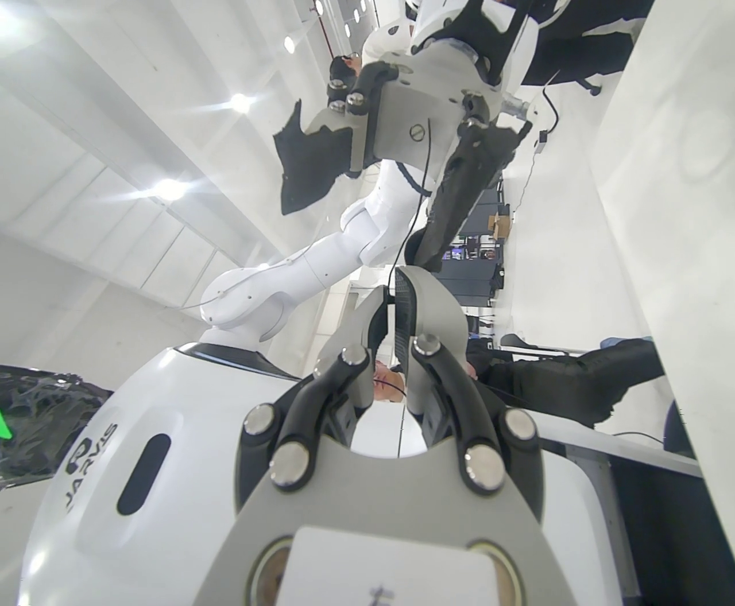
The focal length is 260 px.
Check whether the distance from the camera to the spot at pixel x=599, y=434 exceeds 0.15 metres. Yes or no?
Yes

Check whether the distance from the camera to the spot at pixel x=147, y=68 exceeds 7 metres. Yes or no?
No

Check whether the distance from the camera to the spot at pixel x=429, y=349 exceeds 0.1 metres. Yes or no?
No

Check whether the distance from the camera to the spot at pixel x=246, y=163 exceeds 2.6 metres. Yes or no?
Yes

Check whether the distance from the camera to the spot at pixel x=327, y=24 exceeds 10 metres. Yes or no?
No

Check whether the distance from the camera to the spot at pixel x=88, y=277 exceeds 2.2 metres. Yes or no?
Yes

